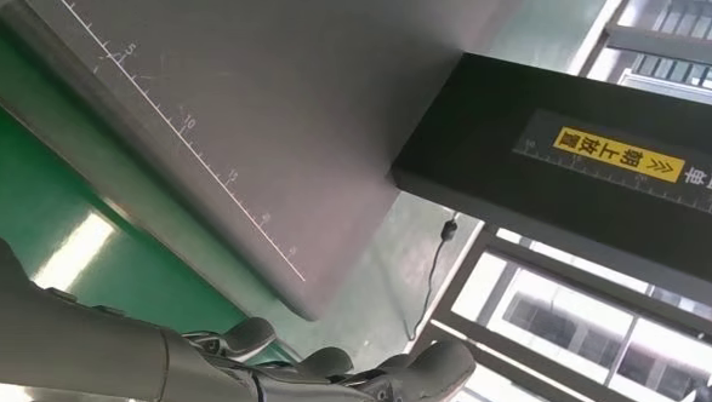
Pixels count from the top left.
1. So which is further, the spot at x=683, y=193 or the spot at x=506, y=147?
I think the spot at x=506, y=147.
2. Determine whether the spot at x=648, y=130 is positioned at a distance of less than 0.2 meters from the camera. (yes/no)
no
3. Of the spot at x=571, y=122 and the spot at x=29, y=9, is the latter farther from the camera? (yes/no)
no
